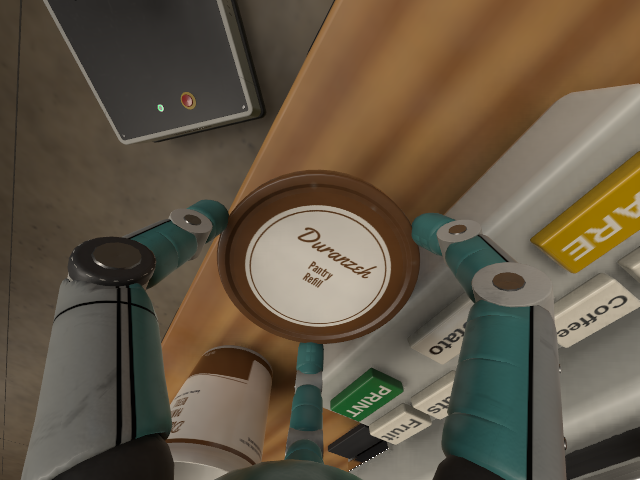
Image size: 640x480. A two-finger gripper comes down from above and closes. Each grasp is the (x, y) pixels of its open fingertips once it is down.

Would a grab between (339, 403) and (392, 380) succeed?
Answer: No

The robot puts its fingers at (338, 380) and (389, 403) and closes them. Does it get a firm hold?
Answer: Yes

